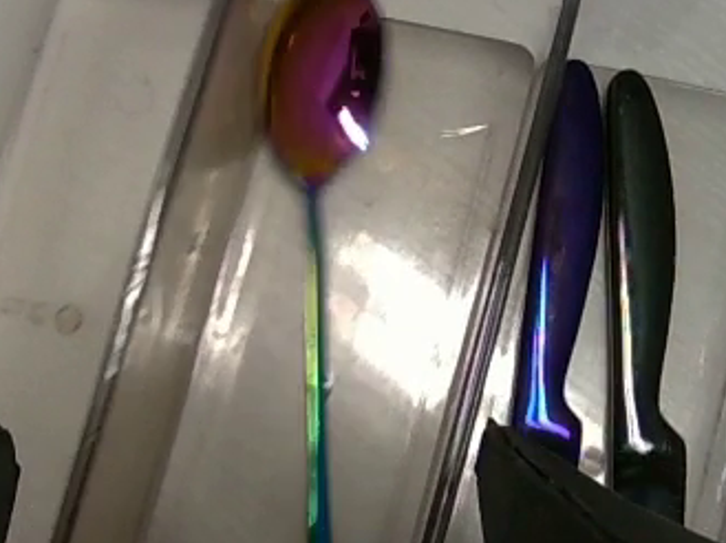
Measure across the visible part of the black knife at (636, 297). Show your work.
Real span ≈ 1.6 cm
Opposite edges: (607, 298), (671, 296)
Span in pixels = √((671 − 607)² + (298 − 296)²) = 64 px
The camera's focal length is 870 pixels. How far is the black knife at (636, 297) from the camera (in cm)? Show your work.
Distance from the camera = focal length × real span / span in pixels = 870 × 1.6 / 64 = 21.8 cm
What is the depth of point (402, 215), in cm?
25.0
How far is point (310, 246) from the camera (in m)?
0.253
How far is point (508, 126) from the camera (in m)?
0.248
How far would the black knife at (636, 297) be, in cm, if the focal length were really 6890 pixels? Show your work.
Distance from the camera = focal length × real span / span in pixels = 6890 × 1.6 / 64 = 172.2 cm
